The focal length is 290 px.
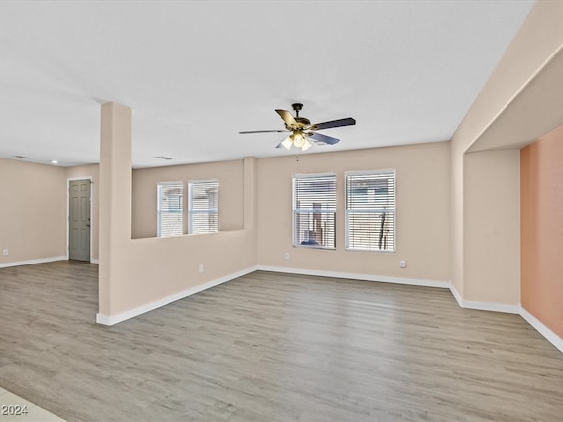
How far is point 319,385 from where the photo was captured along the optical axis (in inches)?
83.3

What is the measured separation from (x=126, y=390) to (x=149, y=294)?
1.79 metres

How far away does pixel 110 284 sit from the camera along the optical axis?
3.26 metres

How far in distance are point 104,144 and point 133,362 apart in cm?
233

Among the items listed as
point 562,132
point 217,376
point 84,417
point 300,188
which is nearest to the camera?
point 84,417

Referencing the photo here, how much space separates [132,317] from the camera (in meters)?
3.49

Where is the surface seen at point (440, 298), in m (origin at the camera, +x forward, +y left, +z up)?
(4.15, -2.34, -1.29)

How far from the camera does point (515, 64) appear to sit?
1895 mm

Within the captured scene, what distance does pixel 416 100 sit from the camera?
9.88 feet

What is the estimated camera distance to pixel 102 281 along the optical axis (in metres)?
3.33

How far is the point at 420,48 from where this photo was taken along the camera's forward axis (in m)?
2.04

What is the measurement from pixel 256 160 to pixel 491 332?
4902mm

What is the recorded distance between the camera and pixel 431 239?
189 inches

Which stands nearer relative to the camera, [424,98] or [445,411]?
[445,411]

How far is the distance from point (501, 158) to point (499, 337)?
2177mm

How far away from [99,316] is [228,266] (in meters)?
2.31

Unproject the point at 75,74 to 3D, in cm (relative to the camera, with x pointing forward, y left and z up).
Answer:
(256, 180, 120)

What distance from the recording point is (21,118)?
3765 mm

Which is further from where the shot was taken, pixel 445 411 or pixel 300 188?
pixel 300 188

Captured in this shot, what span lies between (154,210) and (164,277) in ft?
13.4

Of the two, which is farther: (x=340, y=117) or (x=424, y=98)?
(x=340, y=117)

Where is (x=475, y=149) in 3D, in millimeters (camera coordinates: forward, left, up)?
(3497, -2407, 769)

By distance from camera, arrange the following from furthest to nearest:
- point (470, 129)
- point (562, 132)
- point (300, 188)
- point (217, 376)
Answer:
point (300, 188) → point (470, 129) → point (562, 132) → point (217, 376)
